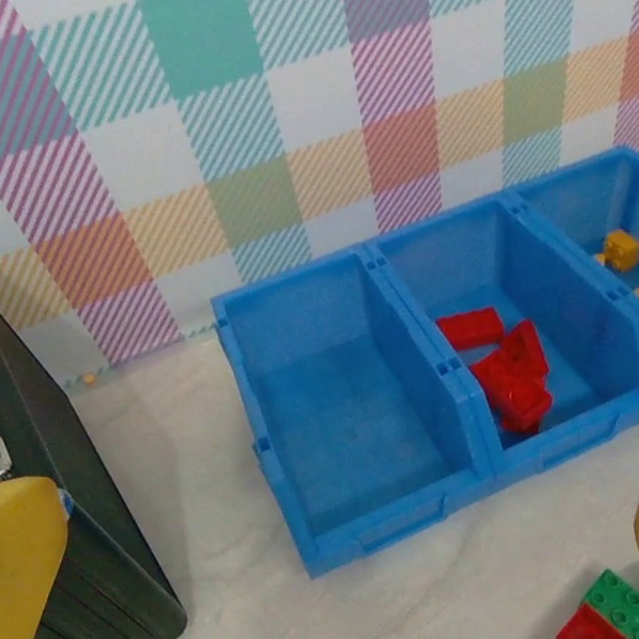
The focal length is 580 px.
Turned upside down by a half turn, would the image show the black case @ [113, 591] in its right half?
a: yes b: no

a

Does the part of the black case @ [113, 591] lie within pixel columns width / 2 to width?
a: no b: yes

a

